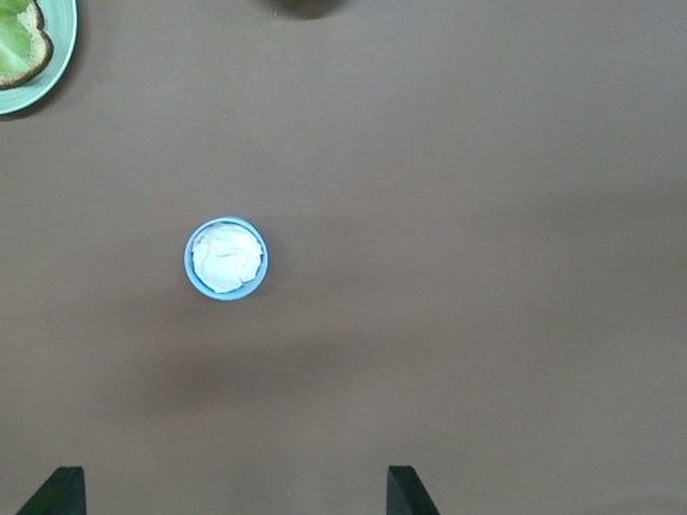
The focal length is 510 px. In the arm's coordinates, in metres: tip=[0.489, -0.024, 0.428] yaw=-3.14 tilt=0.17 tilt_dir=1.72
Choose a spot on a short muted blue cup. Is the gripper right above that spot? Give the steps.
Short muted blue cup: pixel (256, 281)
Spot straight below the gripper: (249, 253)
Gap right in the image ≈ 0.005 m
Gap up in the image ≈ -0.025 m
Image right, in the arm's axes = (cos(yaw), sin(yaw)) = (cos(-3.14), sin(-3.14)) = (-1.000, -0.002)
Image up, in the arm's axes = (-sin(yaw), cos(yaw)) = (0.002, -1.000)
Move = gap right * image right + gap up * image up = 0.005 * (-1.000, -0.002) + (-0.025) * (0.002, -1.000) = (-0.005, 0.025) m
Target = tip + move = (0.489, -0.024) + (-0.005, 0.025) = (0.484, 0.001) m
Length of the move = sqrt((-0.005)^2 + 0.025^2) = 0.025 m
Lined up (within 0.02 m)? 0.025 >= 0.02, so no
